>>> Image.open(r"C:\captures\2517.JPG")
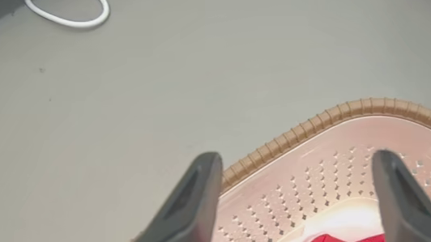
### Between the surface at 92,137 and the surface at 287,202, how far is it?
The vector from the surface at 287,202 to the surface at 92,137 has a length of 10.5 inches.

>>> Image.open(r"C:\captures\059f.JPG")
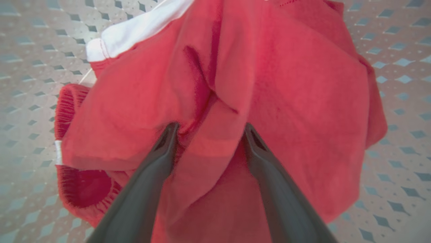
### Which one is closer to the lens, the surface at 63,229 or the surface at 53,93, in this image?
Of the surface at 53,93 and the surface at 63,229, the one nearer the lens is the surface at 63,229.

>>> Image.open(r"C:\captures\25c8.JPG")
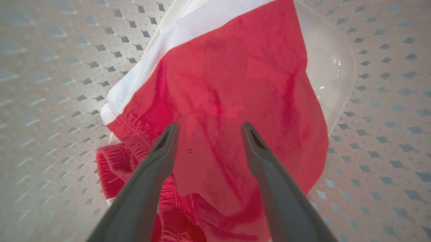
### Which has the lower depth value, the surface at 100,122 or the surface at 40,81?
Between the surface at 100,122 and the surface at 40,81, the one that comes first in depth is the surface at 40,81.

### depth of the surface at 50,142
Along the camera's viewing axis, the surface at 50,142 is 4.7 inches out.

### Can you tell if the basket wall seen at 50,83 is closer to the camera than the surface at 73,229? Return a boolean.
True

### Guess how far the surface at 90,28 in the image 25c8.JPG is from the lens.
Measured from the camera, the surface at 90,28 in the image 25c8.JPG is 4.3 inches away.

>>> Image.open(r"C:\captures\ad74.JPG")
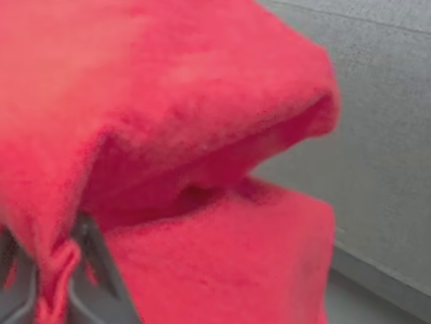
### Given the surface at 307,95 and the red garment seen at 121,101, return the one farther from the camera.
When the surface at 307,95 and the red garment seen at 121,101 are compared by camera distance, the farther is the surface at 307,95.

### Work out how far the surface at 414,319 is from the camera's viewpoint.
The surface at 414,319 lies at roughly 24.2 inches from the camera.

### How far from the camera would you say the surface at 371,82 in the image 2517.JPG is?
The surface at 371,82 in the image 2517.JPG is at a depth of 16.8 inches.

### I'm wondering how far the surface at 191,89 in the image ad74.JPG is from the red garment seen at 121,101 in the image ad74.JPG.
The actual distance between the red garment seen at 121,101 in the image ad74.JPG and the surface at 191,89 in the image ad74.JPG is close to 0.8 inches.

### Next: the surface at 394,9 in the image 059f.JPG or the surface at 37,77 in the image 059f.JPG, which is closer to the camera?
Weighing the surface at 394,9 in the image 059f.JPG against the surface at 37,77 in the image 059f.JPG for camera distance, the nearer is the surface at 394,9 in the image 059f.JPG.

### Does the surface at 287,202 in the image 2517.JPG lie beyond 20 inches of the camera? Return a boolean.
False

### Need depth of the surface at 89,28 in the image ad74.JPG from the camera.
Along the camera's viewing axis, the surface at 89,28 in the image ad74.JPG is 4.3 inches out.

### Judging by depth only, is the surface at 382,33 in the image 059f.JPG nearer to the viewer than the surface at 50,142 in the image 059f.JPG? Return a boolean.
True

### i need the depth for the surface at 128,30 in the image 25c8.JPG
The camera is separated from the surface at 128,30 in the image 25c8.JPG by 5.3 inches.

